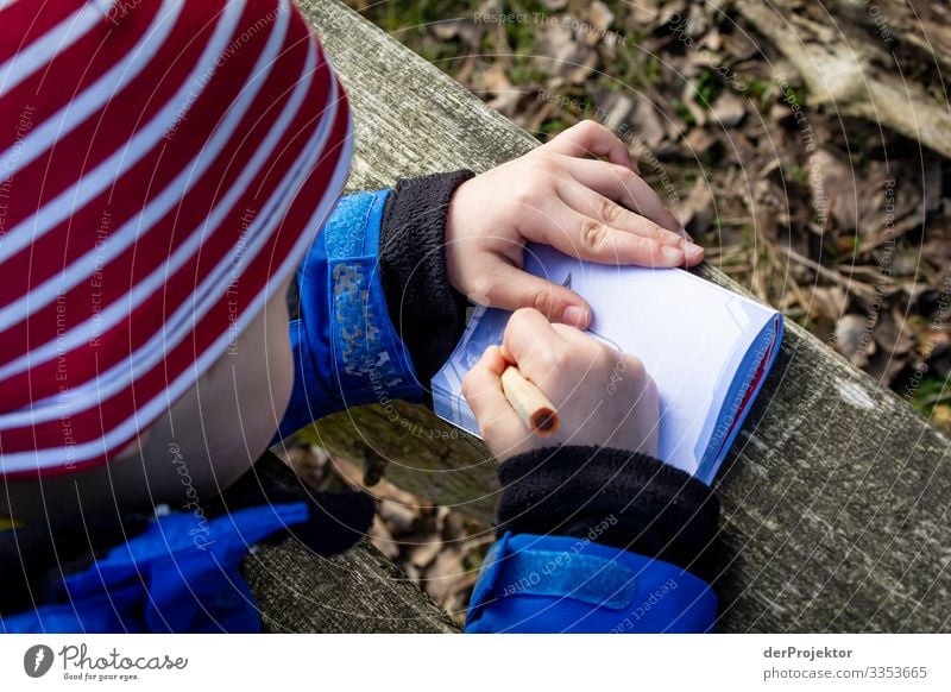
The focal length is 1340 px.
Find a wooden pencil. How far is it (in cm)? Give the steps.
Location: (529, 403)
Edges: (504, 370), (553, 434)
Size in the image = sqrt((553 - 504)**2 + (434 - 370)**2) = 81 px
Actual size ~ 3.3 cm
Depth = focal length * actual size / size in the image = 1340 * 3.3 / 81 = 54.6 cm
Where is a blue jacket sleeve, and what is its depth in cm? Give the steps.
Location: (599, 547)
Edges: (485, 559), (716, 538)
Size in the image = sqrt((716 - 485)**2 + (559 - 538)**2) = 232 px
Actual size ~ 9.2 cm
Depth = focal length * actual size / size in the image = 1340 * 9.2 / 232 = 53.1 cm
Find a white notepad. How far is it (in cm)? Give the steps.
Location: (668, 343)
Edges: (468, 324), (768, 366)
Size in the image = sqrt((768 - 468)**2 + (366 - 324)**2) = 303 px
Actual size ~ 12.4 cm
Depth = focal length * actual size / size in the image = 1340 * 12.4 / 303 = 54.8 cm
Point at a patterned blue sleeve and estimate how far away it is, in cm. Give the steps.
Location: (585, 590)
Edges: (478, 583), (716, 599)
Size in the image = sqrt((716 - 478)**2 + (599 - 583)**2) = 239 px
Actual size ~ 9.4 cm
Depth = focal length * actual size / size in the image = 1340 * 9.4 / 239 = 52.7 cm
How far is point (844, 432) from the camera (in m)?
0.531
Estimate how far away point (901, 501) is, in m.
0.519
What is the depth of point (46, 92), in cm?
42.1
